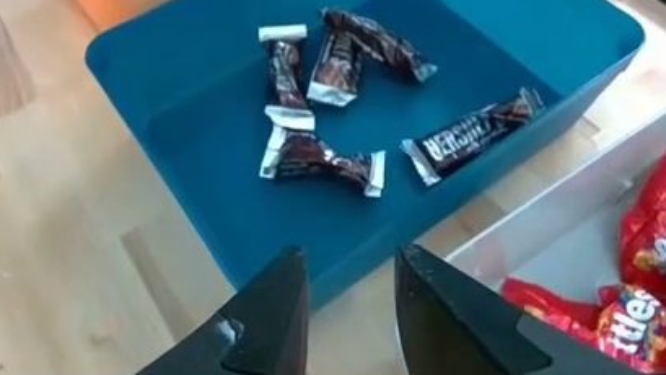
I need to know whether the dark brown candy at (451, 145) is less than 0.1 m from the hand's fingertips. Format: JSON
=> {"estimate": false}
